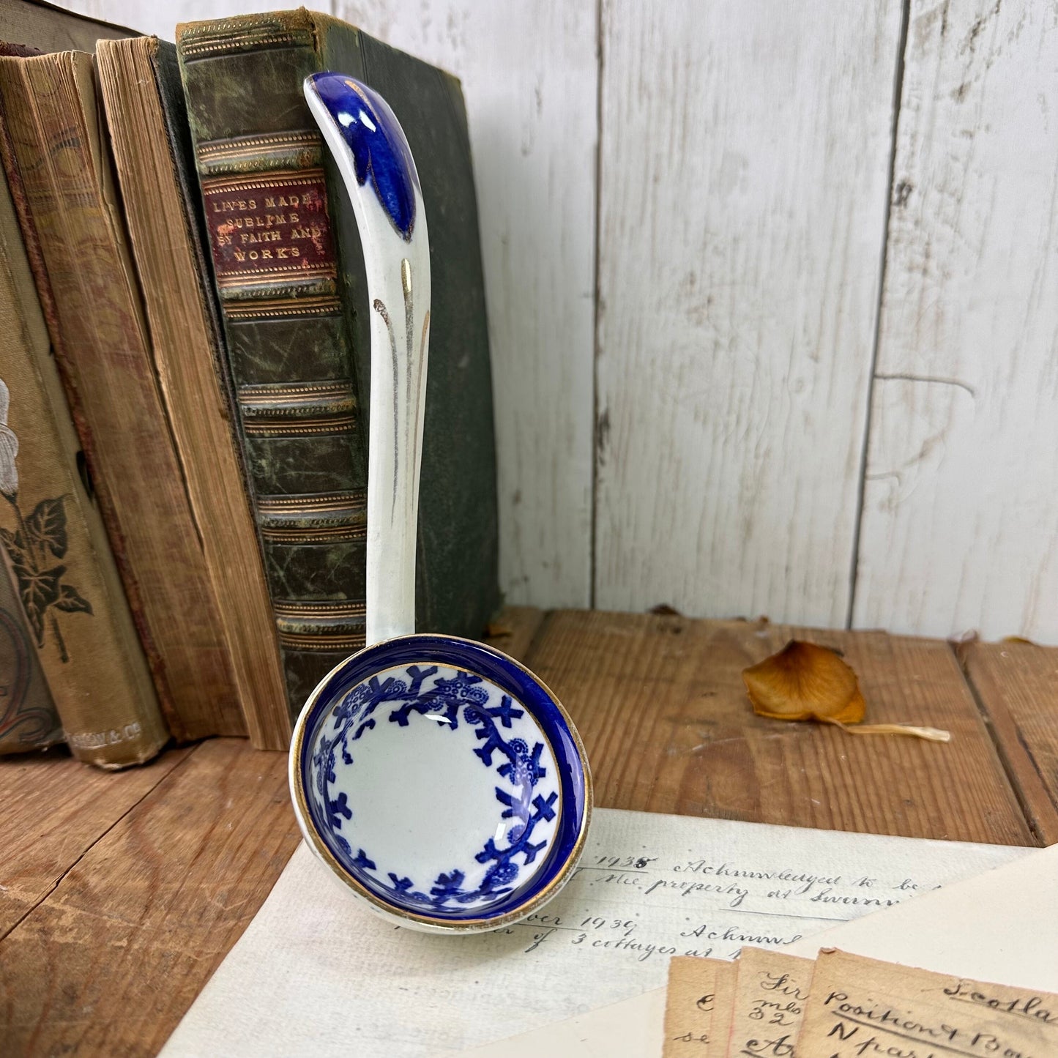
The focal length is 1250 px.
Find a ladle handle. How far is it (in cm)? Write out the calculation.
Location: (394, 327)
Endpoints: (360, 81), (406, 632)
Size in the image = √((406 - 360)² + (632 - 81)²) = 553 px
Physical size ≈ 11.4 cm
Depth = focal length · physical size / size in the image = 1250 · 11.4 / 553 = 25.8 cm
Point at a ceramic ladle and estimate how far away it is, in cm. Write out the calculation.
Location: (423, 708)
Endpoints: (354, 80), (461, 930)
Size in the image = √((461 - 354)² + (930 - 80)²) = 857 px
Physical size ≈ 18.1 cm
Depth = focal length · physical size / size in the image = 1250 · 18.1 / 857 = 26.4 cm
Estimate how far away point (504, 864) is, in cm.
26.1
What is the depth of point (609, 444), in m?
0.369
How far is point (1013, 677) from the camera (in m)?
0.340
